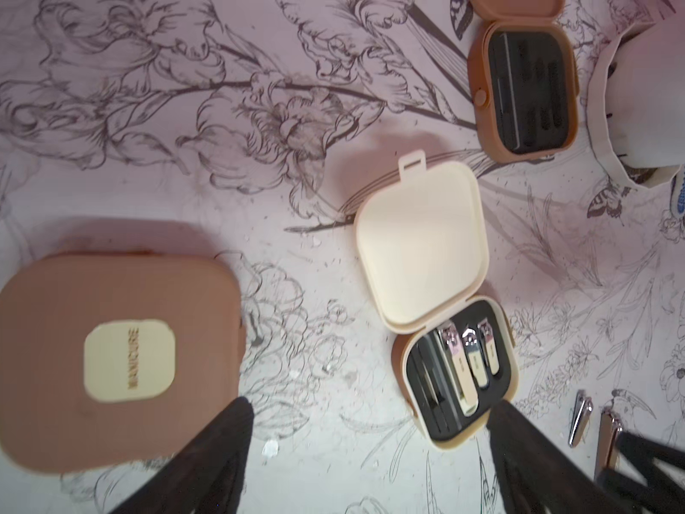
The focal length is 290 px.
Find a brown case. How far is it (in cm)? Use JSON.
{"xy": [63, 432], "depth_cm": 14.6}
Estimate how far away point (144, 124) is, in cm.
17.2
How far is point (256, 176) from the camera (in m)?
0.195
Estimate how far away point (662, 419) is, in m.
0.382
